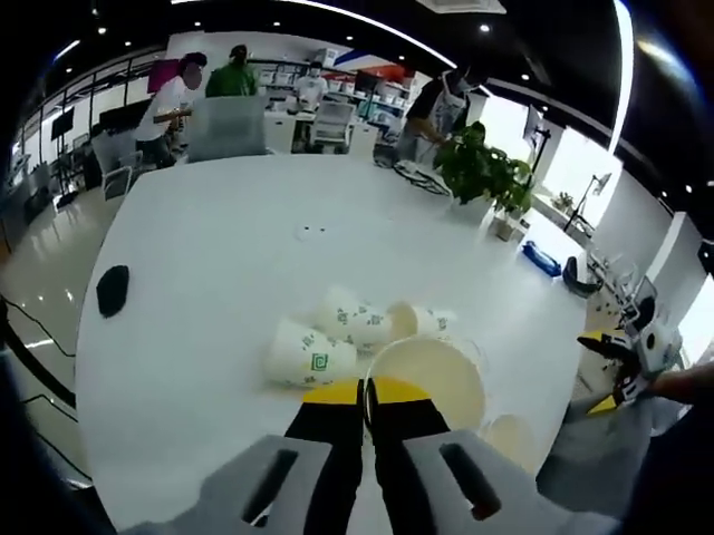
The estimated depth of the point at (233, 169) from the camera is 66.8 cm.
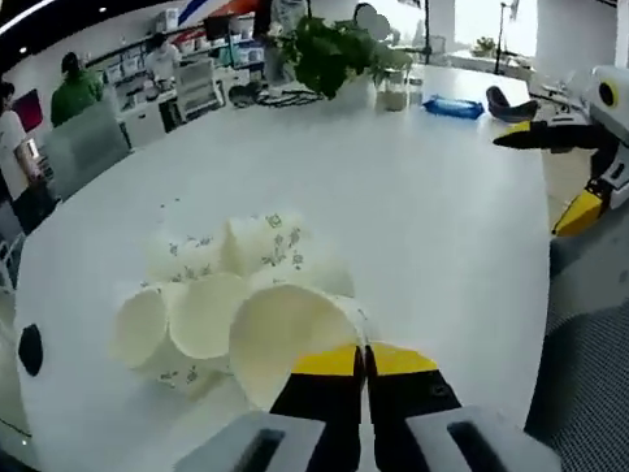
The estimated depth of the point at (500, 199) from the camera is 34.2 cm.
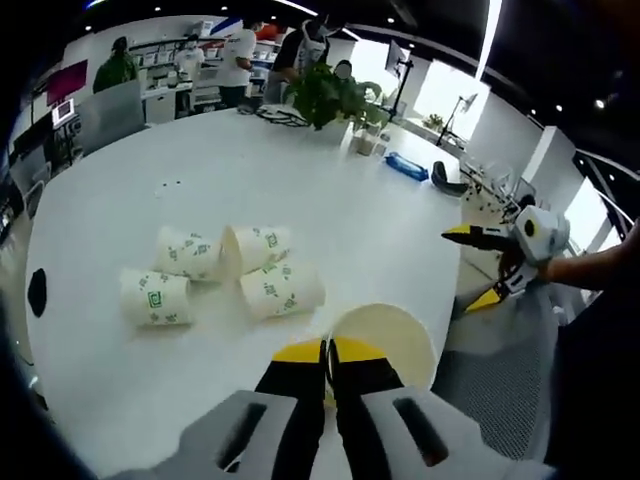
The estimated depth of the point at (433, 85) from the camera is 367.4 cm.
